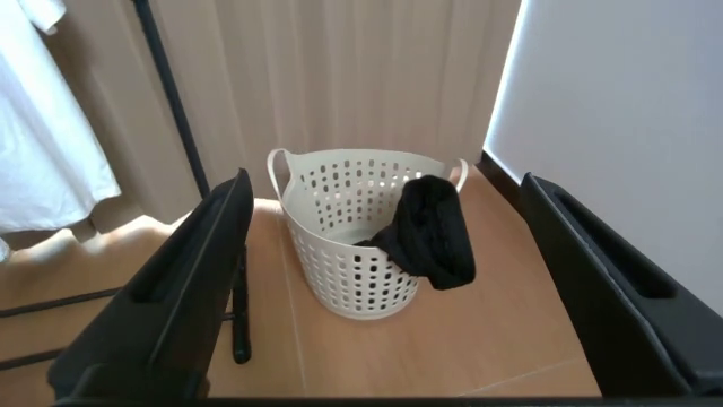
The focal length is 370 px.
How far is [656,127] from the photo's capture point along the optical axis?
80.5 cm

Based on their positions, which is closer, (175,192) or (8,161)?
(8,161)

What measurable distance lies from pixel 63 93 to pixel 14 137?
13.2 cm

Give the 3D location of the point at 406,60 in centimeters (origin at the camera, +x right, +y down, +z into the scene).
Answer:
(13.5, -44.1, 111.2)

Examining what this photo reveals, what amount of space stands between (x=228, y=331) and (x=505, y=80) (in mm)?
1186

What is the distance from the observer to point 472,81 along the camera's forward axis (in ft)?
4.064

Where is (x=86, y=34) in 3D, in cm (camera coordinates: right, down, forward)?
(-65.8, -40.7, 85.4)

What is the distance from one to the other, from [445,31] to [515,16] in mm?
244

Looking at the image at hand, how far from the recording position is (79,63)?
0.892 m

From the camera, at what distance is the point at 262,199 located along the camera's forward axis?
131.9cm

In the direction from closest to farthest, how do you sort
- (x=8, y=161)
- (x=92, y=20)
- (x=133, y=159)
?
(x=8, y=161)
(x=92, y=20)
(x=133, y=159)

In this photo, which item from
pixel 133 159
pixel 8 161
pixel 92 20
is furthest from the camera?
pixel 133 159

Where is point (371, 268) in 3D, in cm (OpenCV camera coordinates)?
(2.0, 13.5, 78.2)

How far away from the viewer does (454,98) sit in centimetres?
125.9

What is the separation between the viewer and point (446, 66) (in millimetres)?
1169

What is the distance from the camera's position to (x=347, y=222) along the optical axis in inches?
45.57

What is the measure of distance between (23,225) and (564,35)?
1.388 m

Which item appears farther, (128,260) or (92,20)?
(128,260)

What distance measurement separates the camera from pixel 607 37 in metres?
0.884

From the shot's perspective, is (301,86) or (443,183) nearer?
(443,183)

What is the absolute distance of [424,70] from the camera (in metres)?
1.154

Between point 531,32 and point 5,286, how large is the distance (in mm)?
1748

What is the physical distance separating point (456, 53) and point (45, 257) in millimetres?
1454
